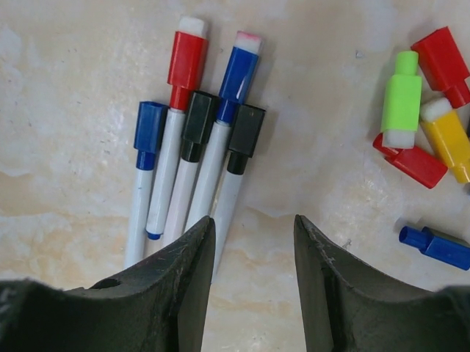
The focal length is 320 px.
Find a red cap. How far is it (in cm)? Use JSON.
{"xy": [413, 160], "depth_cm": 14.4}
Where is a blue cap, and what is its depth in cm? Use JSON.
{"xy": [242, 61], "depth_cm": 13.7}
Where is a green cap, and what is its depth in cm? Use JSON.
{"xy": [406, 64], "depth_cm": 13.5}
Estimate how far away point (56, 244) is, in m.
0.187
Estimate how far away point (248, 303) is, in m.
0.187
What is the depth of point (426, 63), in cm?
13.5
